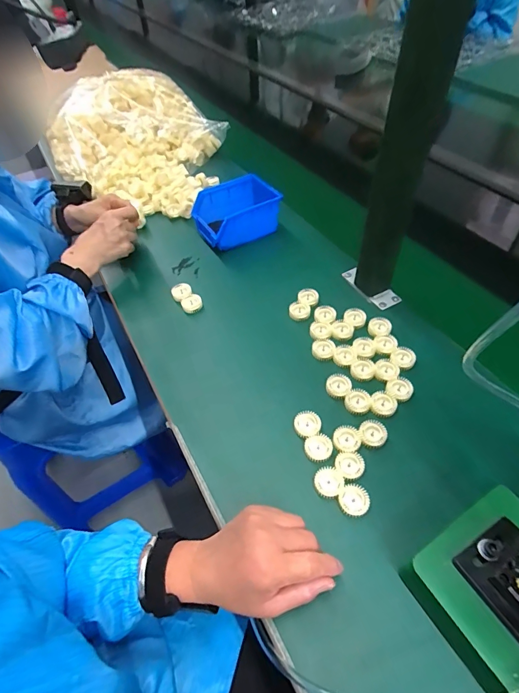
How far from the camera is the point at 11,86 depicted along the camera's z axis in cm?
56.1

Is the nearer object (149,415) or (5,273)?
(5,273)

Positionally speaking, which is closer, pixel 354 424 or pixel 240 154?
pixel 354 424

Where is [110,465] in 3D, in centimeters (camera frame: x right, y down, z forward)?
(-50.7, 40.5, 128.8)

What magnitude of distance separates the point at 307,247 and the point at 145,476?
78.0cm

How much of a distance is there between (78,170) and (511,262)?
0.967 metres

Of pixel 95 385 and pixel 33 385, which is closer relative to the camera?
pixel 33 385

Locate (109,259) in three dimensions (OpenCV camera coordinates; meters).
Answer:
(-0.243, -0.141, 0.610)

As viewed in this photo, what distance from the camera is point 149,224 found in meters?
0.761

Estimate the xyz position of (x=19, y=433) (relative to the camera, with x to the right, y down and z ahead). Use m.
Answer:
(-0.477, 0.173, 0.748)

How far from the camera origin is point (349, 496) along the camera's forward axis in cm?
40.0

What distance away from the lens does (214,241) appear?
0.662 meters

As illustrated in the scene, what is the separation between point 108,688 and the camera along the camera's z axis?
258 mm

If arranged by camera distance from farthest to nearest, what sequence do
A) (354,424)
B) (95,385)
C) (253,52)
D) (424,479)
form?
(253,52) → (95,385) → (354,424) → (424,479)

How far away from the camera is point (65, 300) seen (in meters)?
0.541

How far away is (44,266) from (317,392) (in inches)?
17.81

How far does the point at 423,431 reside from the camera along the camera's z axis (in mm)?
451

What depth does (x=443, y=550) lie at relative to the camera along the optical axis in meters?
0.333

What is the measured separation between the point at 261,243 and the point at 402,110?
32.4cm

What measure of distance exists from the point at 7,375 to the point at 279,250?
0.457m

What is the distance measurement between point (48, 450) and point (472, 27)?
222.1cm

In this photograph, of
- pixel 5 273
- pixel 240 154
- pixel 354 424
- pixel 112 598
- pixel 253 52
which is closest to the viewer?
pixel 112 598

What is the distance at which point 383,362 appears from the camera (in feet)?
1.644
